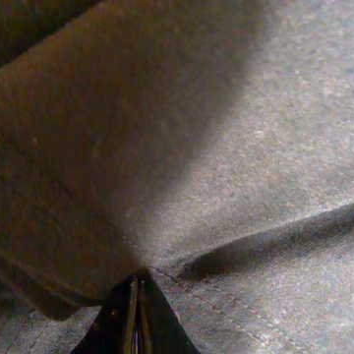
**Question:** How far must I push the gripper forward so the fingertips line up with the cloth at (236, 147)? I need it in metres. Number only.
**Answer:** 0.015

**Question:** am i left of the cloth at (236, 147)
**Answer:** Yes.

